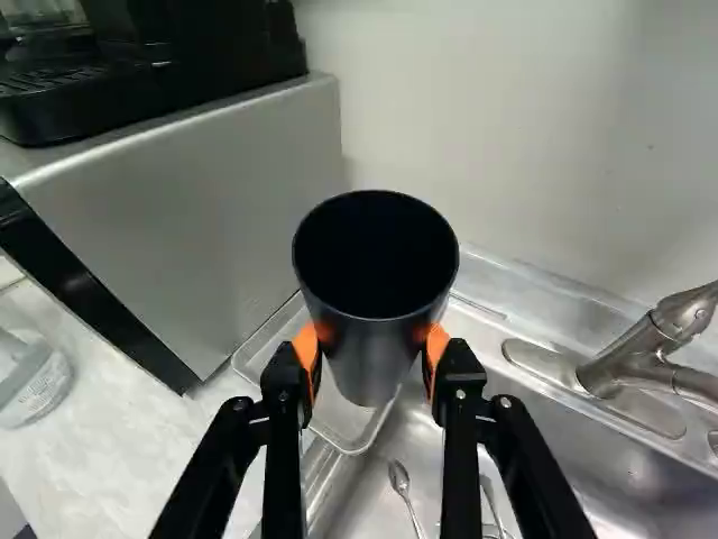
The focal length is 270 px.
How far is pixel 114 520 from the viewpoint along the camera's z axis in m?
0.284

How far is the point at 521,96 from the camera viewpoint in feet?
1.075

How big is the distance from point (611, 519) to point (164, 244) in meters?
0.774

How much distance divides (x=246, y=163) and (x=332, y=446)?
34.0 cm

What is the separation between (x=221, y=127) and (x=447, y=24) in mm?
296

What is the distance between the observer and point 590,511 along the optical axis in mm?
448

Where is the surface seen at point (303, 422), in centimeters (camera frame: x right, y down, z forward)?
(-3.2, 6.9, 12.9)

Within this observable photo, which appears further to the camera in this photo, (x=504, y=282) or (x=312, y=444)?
(x=504, y=282)

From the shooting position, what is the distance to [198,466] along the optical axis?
0.095 metres

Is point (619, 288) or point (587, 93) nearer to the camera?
point (587, 93)

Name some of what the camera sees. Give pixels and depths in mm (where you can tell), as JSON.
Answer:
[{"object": "black cup", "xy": [370, 354]}, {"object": "tray", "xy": [333, 420], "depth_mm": 359}]

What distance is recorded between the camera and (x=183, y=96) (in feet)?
0.788

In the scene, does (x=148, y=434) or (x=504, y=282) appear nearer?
(x=148, y=434)

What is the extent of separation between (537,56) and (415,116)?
161mm

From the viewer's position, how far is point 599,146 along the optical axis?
1.043 feet

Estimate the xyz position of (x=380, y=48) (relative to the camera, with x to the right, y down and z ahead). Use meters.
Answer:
(0.017, -0.326, 0.373)

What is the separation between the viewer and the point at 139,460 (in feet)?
1.063

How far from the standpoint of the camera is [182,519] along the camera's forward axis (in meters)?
0.079
